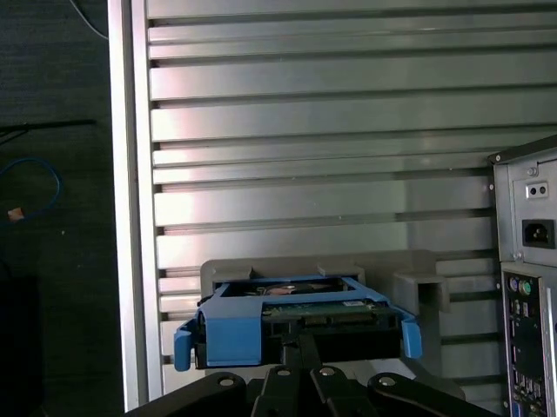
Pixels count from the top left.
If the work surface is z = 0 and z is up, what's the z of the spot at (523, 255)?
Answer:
2.3 cm
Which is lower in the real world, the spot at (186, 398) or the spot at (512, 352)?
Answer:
the spot at (512, 352)
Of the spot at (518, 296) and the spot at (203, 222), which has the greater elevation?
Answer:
the spot at (518, 296)
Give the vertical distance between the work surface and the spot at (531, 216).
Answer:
3.4 cm
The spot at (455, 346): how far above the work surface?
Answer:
0.0 cm
